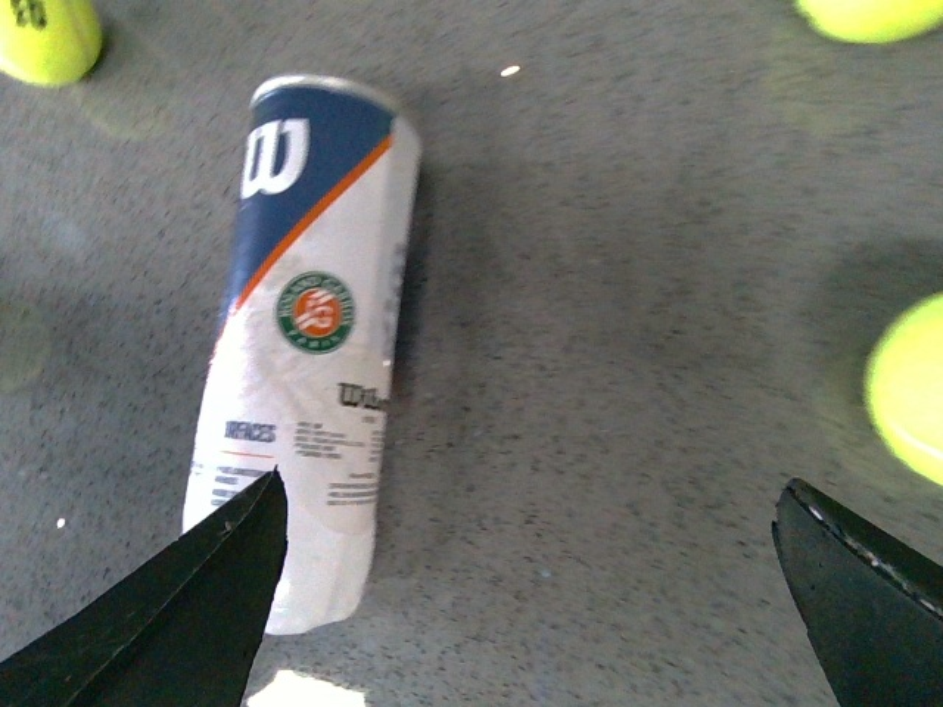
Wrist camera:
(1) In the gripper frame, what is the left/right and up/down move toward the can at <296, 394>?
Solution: 0.071 m left, then 0.047 m down.
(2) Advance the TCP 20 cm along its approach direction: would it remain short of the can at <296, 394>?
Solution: No.
